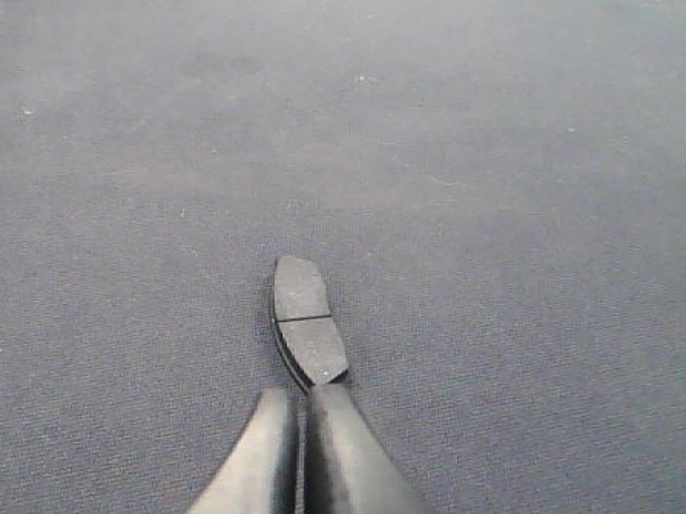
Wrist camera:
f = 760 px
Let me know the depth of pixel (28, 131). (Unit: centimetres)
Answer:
Around 55.9cm.
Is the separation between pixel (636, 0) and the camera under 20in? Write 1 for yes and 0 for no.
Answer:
0
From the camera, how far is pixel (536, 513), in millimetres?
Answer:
Around 380mm.
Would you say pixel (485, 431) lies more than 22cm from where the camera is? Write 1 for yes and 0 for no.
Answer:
1
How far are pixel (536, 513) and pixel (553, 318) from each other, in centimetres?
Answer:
Around 13.5cm.
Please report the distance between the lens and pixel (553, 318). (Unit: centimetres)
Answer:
Around 47.7cm.
